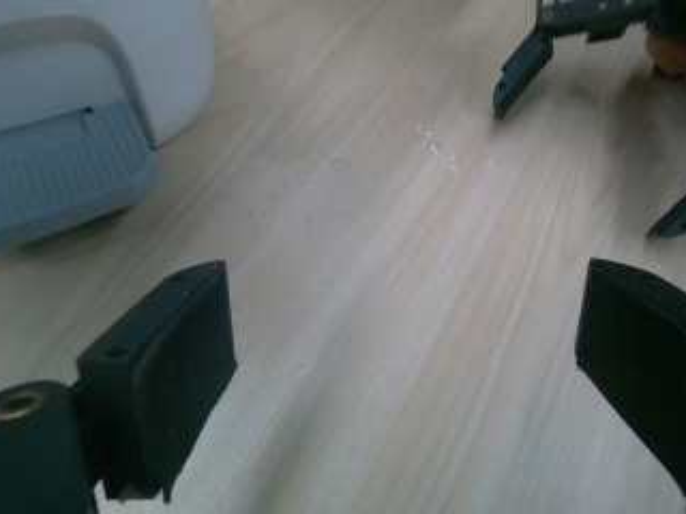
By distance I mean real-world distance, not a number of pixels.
- the spot at pixel 299,210 / the spot at pixel 309,172 distance: 2.1 centimeters
- the spot at pixel 309,172 or the spot at pixel 3,292 in front: the spot at pixel 3,292
- distance from camera to the spot at pixel 299,210: 20.1 centimeters
